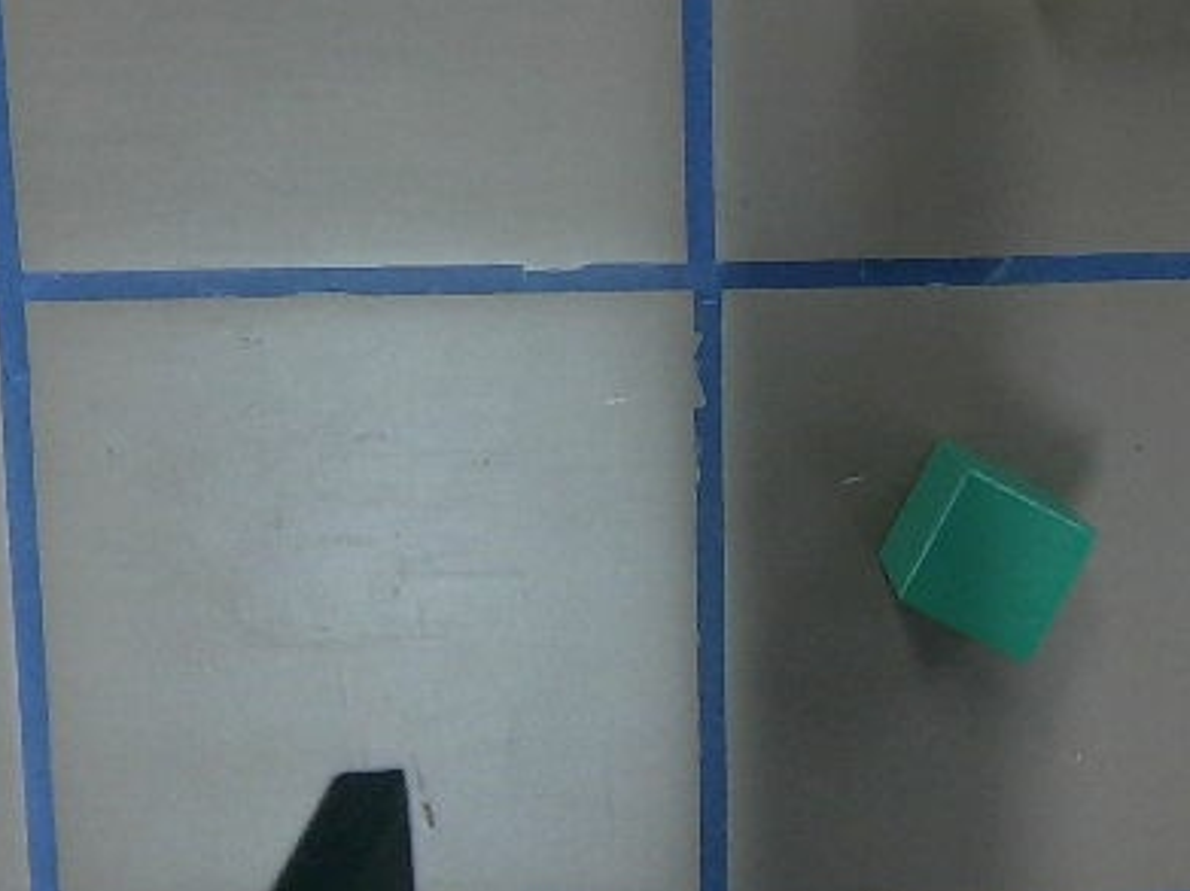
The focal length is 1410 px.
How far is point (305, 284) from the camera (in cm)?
48.7
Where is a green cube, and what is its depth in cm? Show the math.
Location: (987, 551)
Opposite edges: (899, 508), (1067, 600)
Span in the image = √((1067 − 899)² + (600 − 508)²) = 192 px
Actual span ≈ 6.3 cm
Depth = focal length × actual span / span in the image = 1410 × 6.3 / 192 = 46.3 cm
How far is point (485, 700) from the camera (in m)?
0.506
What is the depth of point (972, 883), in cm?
51.9
